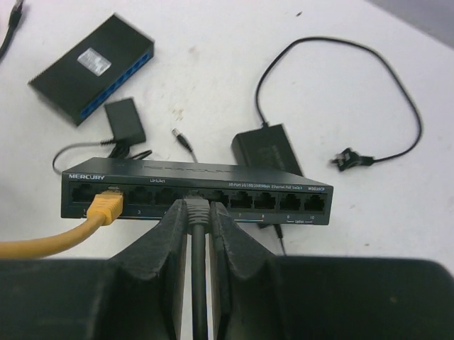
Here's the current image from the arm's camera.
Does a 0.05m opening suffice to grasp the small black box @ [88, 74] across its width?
no
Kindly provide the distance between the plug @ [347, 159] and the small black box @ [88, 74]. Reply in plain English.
About 0.319m, straight-line.
